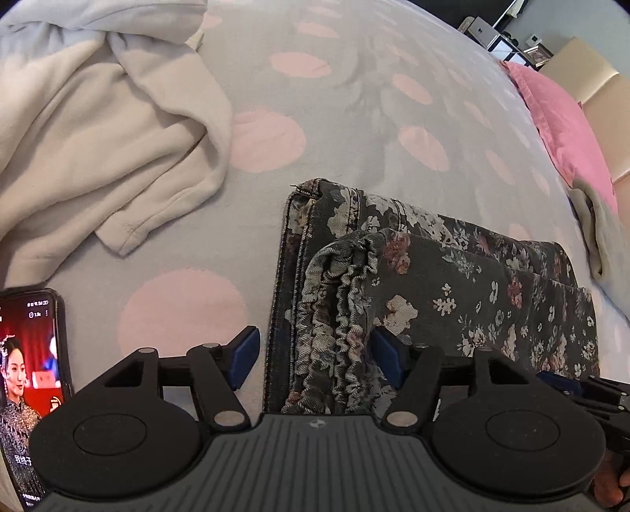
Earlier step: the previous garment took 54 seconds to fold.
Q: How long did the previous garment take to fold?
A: The previous garment took 54 seconds to fold.
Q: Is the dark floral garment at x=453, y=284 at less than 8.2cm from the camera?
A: nope
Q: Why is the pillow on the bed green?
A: The pillow is not green; it is pink.
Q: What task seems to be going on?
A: Clothes are being folded on a bed.
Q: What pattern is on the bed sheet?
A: Pink polka dots
